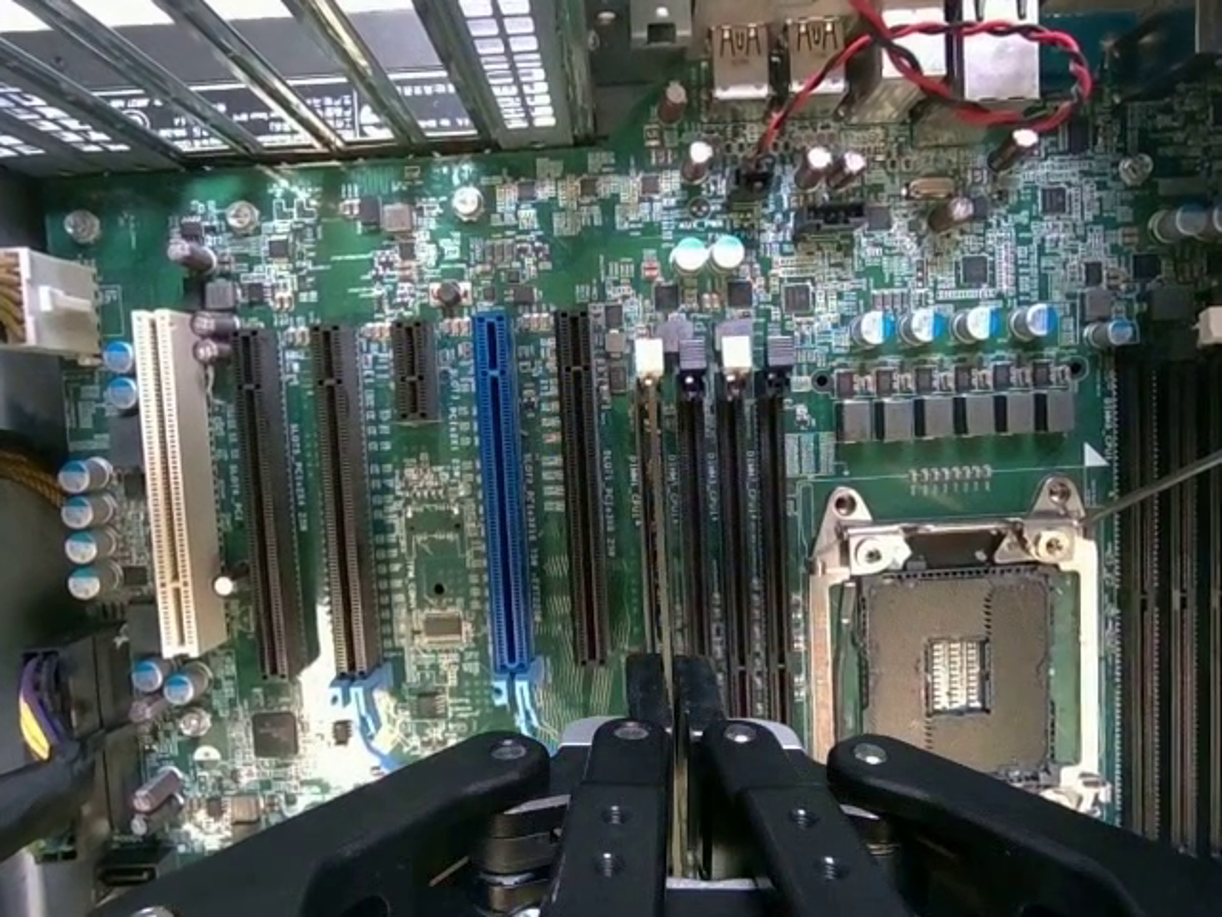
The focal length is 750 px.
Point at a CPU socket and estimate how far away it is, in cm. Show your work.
Location: (949, 661)
Edge pixels: (810, 654), (1098, 642)
Span in pixels = sqrt((1098 - 810)^2 + (654 - 642)^2) = 288 px
Physical span ≈ 7.7 cm
Depth = focal length * physical span / span in pixels = 750 * 7.7 / 288 = 20.1 cm
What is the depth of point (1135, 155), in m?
0.190
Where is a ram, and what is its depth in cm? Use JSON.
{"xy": [655, 526], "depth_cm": 19.6}
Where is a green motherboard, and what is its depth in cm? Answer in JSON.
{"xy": [430, 554], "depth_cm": 20.0}
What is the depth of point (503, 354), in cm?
18.7
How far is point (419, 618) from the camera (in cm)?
20.1
